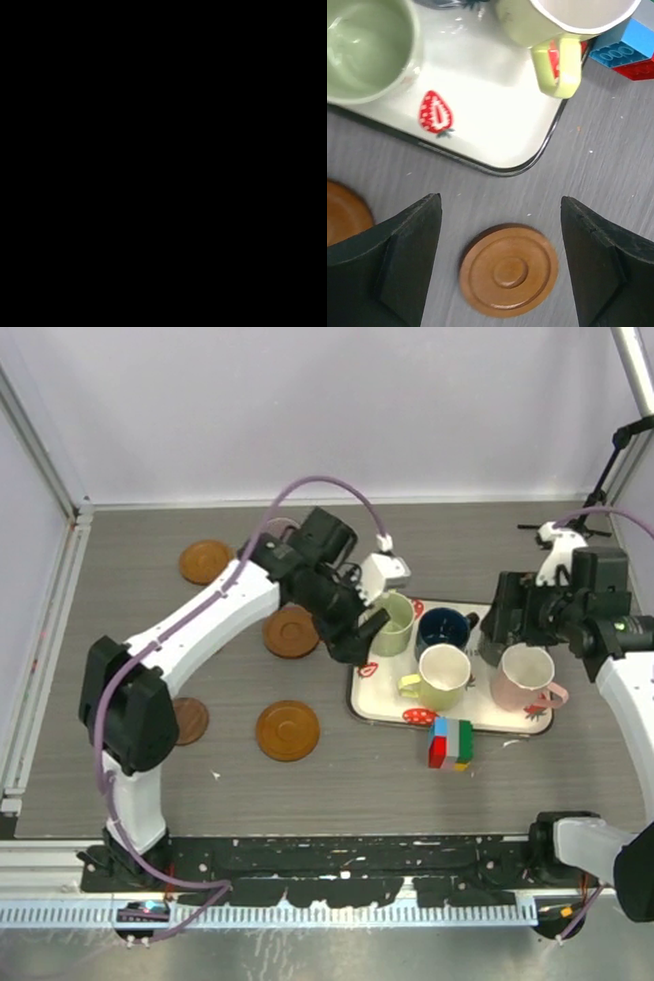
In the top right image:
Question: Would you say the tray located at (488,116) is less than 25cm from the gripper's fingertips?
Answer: yes

